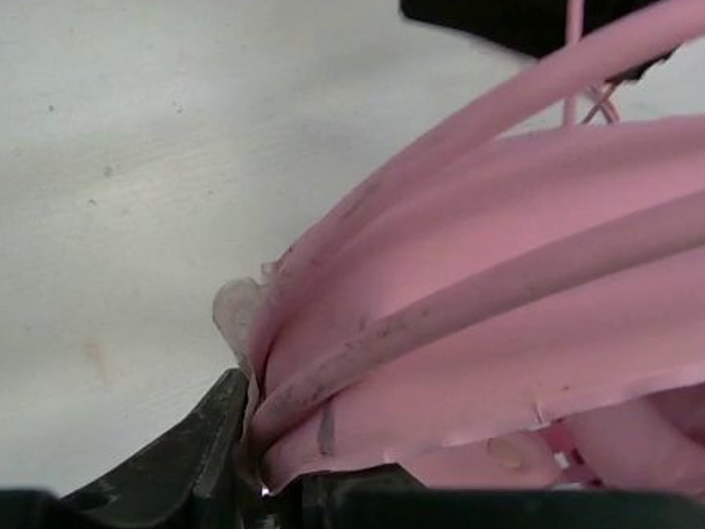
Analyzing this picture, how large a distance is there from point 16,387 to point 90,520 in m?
0.34

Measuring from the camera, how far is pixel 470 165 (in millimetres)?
101

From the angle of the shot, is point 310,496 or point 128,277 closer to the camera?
point 310,496

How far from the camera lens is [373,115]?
422 millimetres

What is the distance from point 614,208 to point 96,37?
0.34 metres

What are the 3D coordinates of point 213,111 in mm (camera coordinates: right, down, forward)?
(-84, -92, 379)

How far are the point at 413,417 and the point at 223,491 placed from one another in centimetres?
3.1

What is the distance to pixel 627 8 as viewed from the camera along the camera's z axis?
0.24 metres

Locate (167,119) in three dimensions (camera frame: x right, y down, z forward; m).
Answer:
(-0.109, -0.085, 0.367)

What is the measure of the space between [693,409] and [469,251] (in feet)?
0.40

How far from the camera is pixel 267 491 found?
101mm

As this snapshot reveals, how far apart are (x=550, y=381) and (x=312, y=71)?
35.7cm

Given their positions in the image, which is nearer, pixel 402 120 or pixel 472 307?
pixel 472 307

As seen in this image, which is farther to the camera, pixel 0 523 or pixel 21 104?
pixel 21 104

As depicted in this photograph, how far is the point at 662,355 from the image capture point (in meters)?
0.08

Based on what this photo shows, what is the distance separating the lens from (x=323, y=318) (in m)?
0.10

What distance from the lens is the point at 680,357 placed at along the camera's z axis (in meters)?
0.08

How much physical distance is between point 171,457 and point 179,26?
1.113 feet

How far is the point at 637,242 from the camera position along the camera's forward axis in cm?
8.3

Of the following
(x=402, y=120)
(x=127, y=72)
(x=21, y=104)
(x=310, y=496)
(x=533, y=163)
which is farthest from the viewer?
(x=402, y=120)

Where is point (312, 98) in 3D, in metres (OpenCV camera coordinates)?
(-0.026, -0.105, 0.406)

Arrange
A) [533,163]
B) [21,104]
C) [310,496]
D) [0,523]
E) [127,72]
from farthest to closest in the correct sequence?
[127,72] > [21,104] > [533,163] > [310,496] > [0,523]

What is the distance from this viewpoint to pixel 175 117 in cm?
37.0
